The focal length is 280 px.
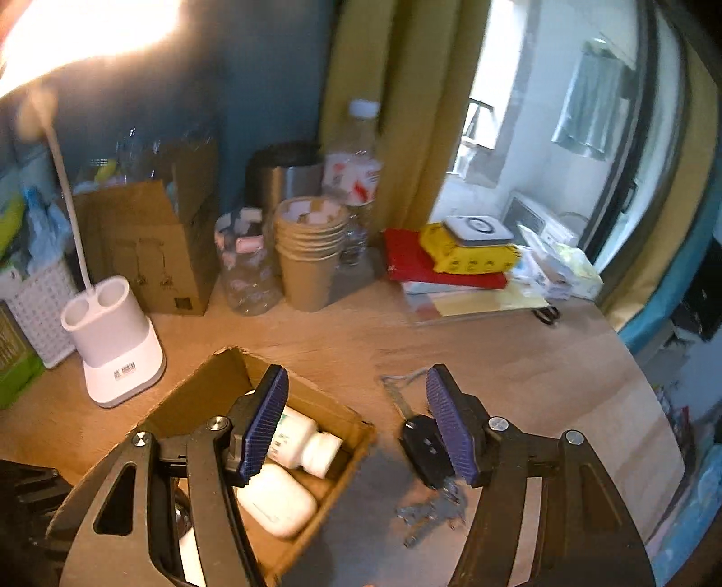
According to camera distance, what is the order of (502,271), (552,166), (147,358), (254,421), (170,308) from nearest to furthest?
1. (254,421)
2. (147,358)
3. (170,308)
4. (502,271)
5. (552,166)

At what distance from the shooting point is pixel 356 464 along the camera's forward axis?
14.0 centimetres

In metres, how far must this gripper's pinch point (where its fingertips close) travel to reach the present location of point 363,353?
0.160

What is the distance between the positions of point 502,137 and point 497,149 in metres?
0.109

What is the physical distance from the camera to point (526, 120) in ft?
5.120

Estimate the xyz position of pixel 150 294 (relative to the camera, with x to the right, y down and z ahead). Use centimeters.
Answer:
(-23.7, -0.2, 25.7)

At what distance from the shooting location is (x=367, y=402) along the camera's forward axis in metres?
0.245

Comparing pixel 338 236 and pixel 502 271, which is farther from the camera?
pixel 502 271

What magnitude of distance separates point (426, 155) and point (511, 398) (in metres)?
0.323

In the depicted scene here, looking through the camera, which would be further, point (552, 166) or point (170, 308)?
point (552, 166)

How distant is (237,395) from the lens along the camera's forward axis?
0.210 m

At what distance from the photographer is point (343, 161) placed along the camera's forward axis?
0.947 feet

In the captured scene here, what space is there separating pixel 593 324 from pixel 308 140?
55.0 centimetres

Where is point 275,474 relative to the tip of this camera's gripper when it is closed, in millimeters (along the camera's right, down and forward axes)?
(-58, 89, 31)

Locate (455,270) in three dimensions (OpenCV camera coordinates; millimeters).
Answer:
(127, -33, 343)

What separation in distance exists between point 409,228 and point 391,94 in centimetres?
21.2

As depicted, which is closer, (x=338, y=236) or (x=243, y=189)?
(x=338, y=236)

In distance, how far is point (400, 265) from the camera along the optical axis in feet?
1.156

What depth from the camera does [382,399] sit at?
0.248m

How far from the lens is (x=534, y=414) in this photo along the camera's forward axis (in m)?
0.242

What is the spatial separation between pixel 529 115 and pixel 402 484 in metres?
2.444

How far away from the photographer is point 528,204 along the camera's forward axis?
1.890 metres

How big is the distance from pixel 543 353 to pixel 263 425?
36.8 cm

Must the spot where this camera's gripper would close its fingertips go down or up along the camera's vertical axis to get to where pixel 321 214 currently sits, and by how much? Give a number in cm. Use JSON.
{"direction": "up", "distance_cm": 12.0}

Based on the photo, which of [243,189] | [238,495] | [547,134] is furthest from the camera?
[547,134]

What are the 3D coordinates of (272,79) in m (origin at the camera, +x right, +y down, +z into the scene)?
(-0.092, -0.239, 0.228)

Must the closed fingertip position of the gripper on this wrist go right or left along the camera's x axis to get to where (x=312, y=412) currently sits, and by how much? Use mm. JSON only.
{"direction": "left", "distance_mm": 34}
